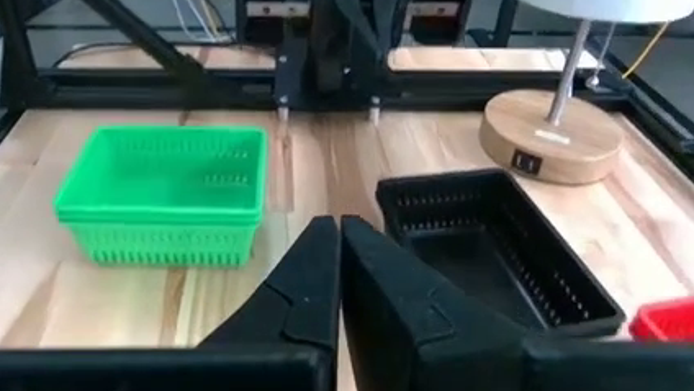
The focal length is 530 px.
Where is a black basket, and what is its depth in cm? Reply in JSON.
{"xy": [462, 216], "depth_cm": 44.6}
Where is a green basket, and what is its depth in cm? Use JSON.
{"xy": [189, 192], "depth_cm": 48.9}
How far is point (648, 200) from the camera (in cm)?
50.6
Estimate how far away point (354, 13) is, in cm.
38.8
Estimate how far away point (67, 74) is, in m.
0.652
